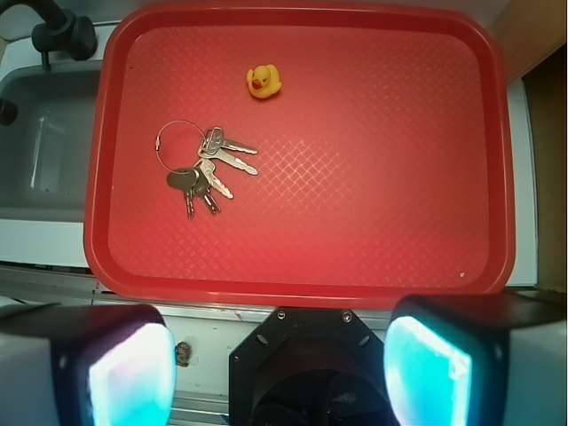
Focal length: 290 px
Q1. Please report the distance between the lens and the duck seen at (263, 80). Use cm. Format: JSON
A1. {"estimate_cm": 27.4}

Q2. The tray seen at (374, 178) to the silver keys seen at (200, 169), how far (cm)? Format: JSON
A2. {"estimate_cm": 17.1}

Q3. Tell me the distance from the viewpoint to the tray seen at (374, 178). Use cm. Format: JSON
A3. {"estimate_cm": 28.5}

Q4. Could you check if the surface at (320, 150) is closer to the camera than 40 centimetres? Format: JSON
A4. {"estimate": true}

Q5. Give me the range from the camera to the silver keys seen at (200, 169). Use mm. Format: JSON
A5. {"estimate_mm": 290}

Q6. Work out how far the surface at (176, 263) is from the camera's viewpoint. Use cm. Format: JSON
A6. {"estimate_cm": 28.7}

